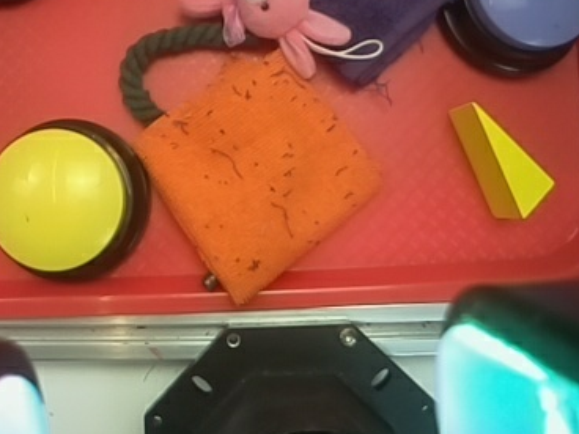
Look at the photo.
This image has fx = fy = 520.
depth of the wedge @ 499,159: 27.2 cm
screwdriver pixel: No screwdriver visible
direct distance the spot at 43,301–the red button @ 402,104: Not found
the button @ 60,198 range from camera: 24.7 cm
depth of the spot at 299,334: 27.9 cm
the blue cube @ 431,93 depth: No blue cube visible
